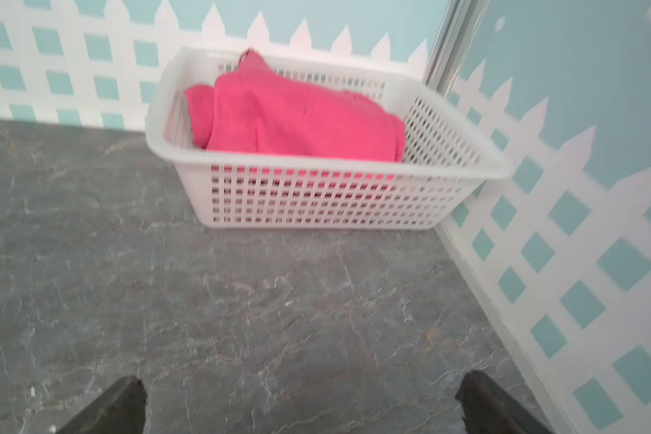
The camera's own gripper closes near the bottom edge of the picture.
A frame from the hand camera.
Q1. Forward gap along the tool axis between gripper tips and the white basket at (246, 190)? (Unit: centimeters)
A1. 22.1cm

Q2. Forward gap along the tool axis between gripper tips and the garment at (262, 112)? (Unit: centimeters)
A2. 31.8cm

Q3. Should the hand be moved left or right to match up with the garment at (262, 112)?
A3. left

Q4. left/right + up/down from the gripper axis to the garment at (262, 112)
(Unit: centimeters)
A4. left 4.5cm / up 2.9cm

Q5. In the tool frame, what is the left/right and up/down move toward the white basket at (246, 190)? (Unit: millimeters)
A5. left 52mm / down 22mm

